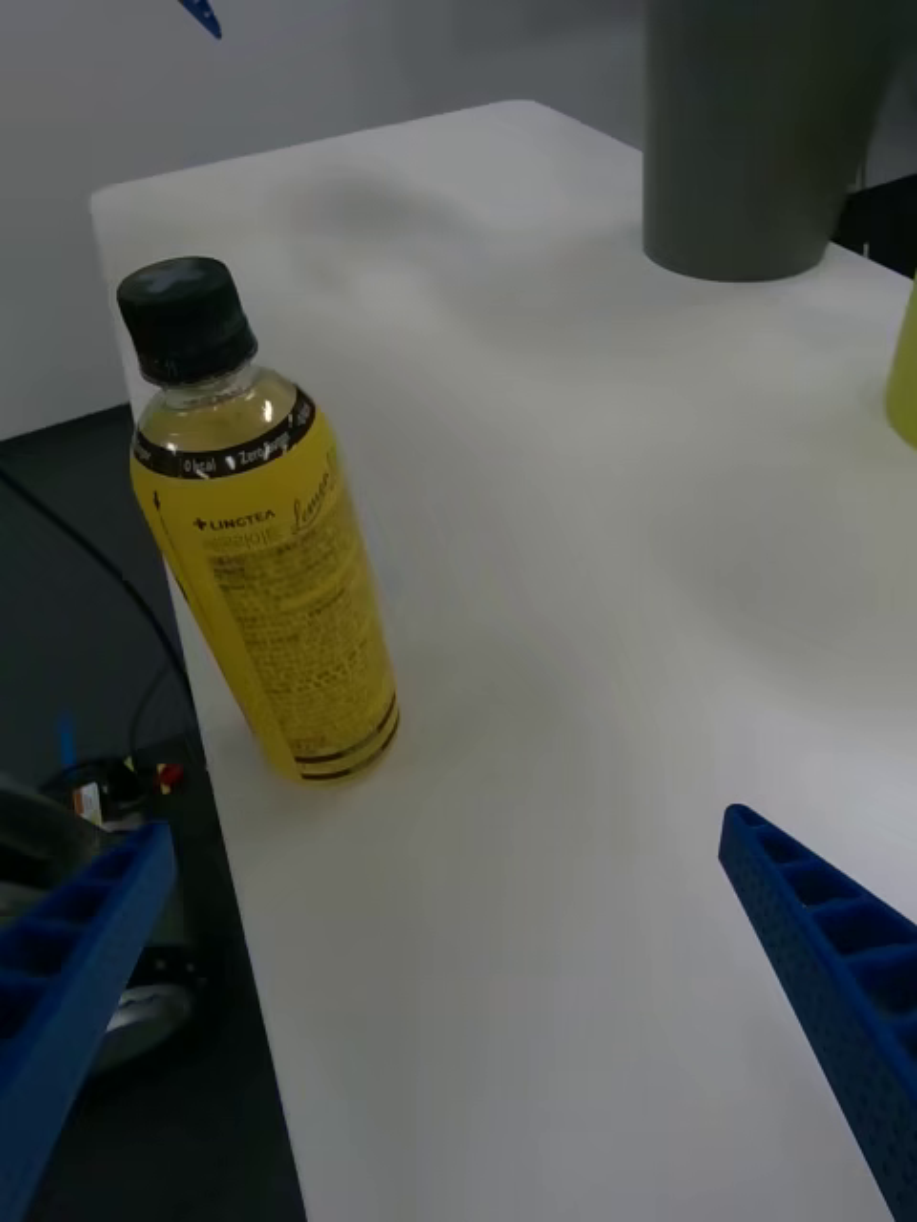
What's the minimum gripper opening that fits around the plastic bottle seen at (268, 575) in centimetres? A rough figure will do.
About 6cm
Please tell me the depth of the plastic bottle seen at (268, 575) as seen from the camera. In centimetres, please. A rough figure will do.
About 23cm
